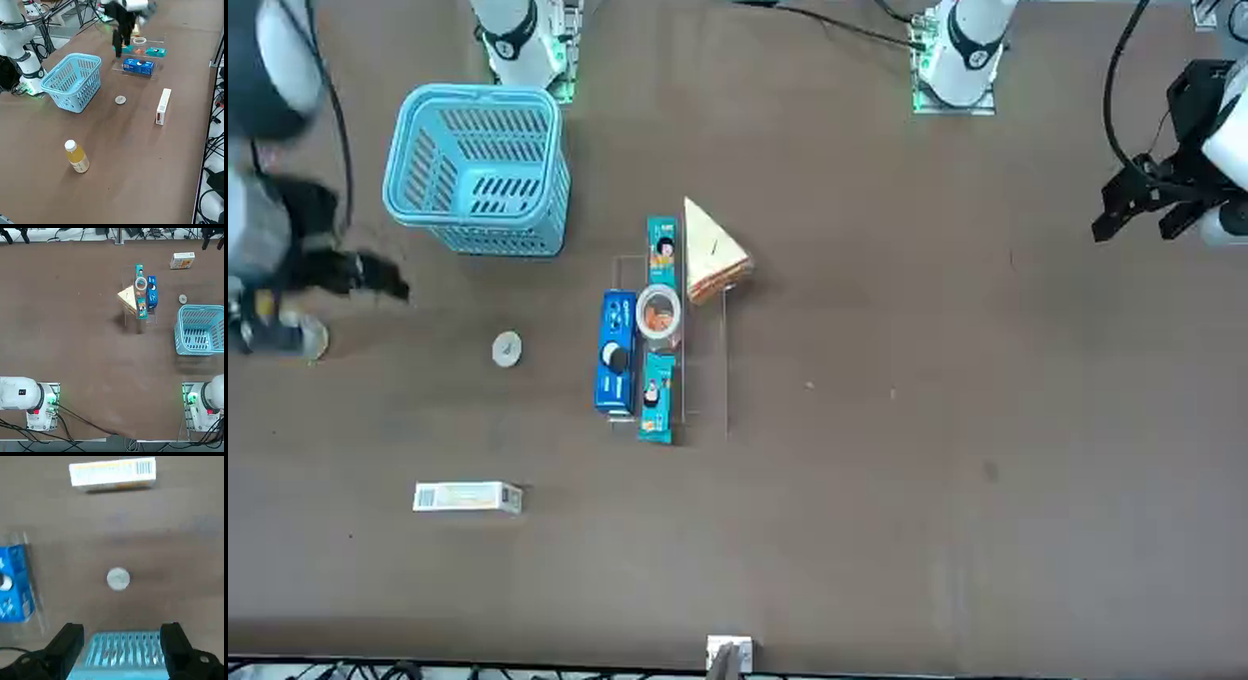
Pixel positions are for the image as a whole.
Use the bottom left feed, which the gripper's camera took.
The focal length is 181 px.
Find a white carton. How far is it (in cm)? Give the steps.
Pixel: (112, 473)
Endpoints: (70, 478), (156, 472)
Span in pixels = sqrt((156 - 70)^2 + (478 - 472)^2) = 86 px
Real span ≈ 15.8 cm
Distance from the camera = focal length * real span / span in pixels = 181 * 15.8 / 86 = 33.3 cm
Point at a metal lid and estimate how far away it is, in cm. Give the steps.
Pixel: (118, 579)
Endpoints: (106, 579), (129, 579)
Span in pixels = 129 - 106 = 23 px
Real span ≈ 6.1 cm
Distance from the camera = focal length * real span / span in pixels = 181 * 6.1 / 23 = 48.0 cm
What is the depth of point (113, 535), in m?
0.453
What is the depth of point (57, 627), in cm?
52.5
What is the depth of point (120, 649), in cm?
43.9
